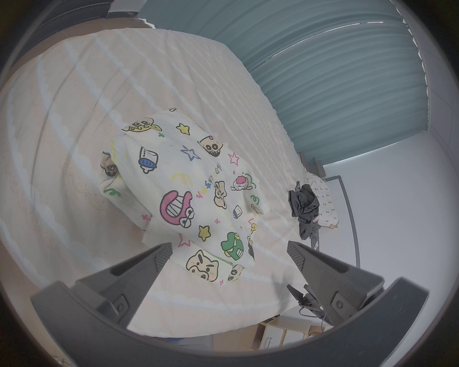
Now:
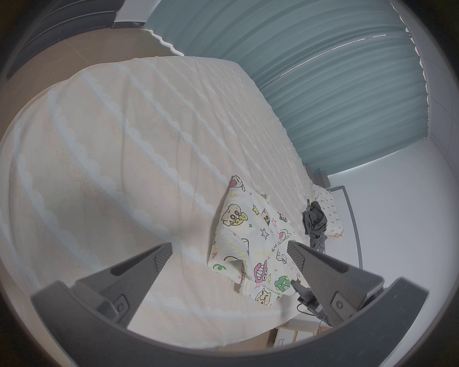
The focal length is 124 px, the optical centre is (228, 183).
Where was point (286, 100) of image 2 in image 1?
[277, 82]
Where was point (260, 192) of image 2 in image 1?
[216, 140]
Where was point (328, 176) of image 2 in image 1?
[324, 166]
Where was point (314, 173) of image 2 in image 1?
[309, 163]
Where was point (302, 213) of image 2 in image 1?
[288, 191]
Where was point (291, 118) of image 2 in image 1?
[283, 101]
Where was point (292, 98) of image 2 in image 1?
[284, 81]
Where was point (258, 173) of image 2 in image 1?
[218, 123]
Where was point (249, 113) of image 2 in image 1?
[222, 77]
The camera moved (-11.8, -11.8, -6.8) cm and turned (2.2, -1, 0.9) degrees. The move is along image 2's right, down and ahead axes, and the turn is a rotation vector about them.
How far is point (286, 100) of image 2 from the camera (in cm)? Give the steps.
Match in image 1: (277, 82)
Lens distortion: too large to triangulate
Depth ≈ 112.8 cm
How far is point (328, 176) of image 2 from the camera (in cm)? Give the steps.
Match in image 1: (324, 166)
Lens distortion: too large to triangulate
Depth ≈ 169.0 cm
